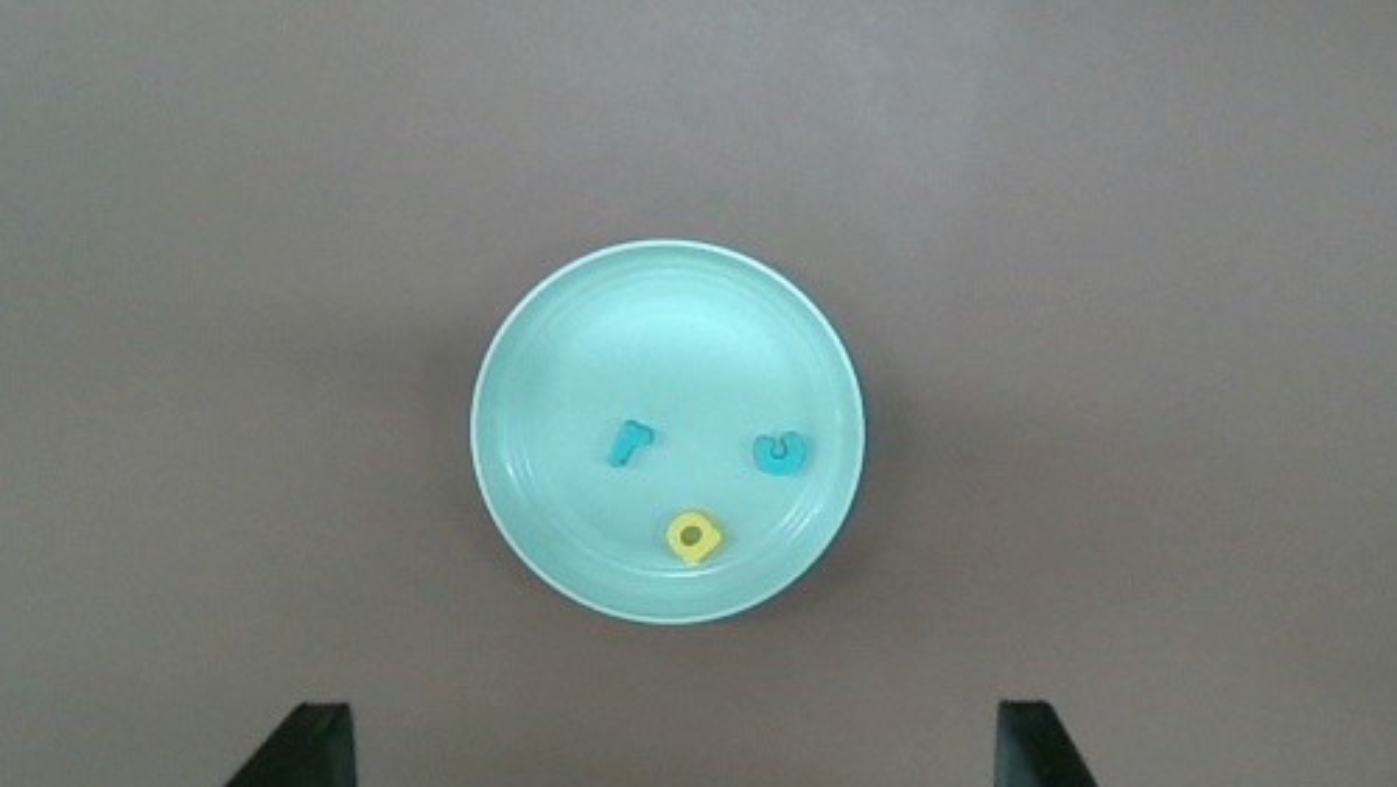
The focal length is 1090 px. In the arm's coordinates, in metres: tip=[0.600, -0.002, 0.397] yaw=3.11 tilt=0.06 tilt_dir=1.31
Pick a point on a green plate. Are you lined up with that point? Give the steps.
Green plate: pixel (636, 379)
Spot straight below the gripper: (739, 320)
Offset right in the picture ≈ -0.053 m
Offset up in the picture ≈ -0.031 m
Picture right, in the arm's axes = (cos(yaw), sin(yaw)) = (cos(3.11), sin(3.11)) = (-1.000, 0.032)
Picture up, in the arm's axes = (-sin(yaw), cos(yaw)) = (-0.032, -1.000)
Move = offset right × picture right + offset up × picture up = -0.053 × (-1.000, 0.032) + (-0.031) × (-0.032, -1.000) = (0.054, 0.029) m
Target = tip + move = (0.600, -0.002) + (0.054, 0.029) = (0.654, 0.027) m
Distance to move = √(0.054² + 0.029²) = 0.061 m
Lined up (within 0.02 m)? 0.061 ≥ 0.02, so no
